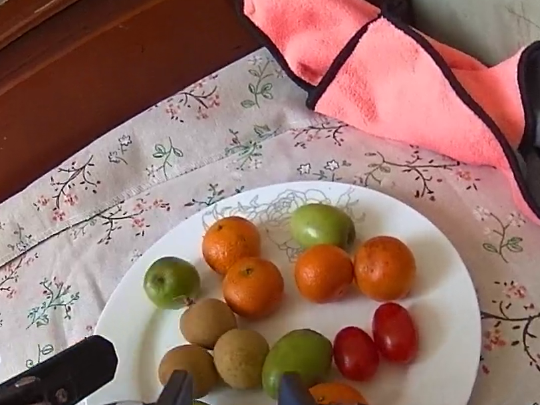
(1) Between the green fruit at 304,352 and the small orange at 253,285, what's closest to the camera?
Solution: The green fruit, it seems.
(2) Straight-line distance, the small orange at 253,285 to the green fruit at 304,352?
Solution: Estimated: 5 cm.
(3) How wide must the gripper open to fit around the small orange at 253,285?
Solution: I'd put it at 3 cm.
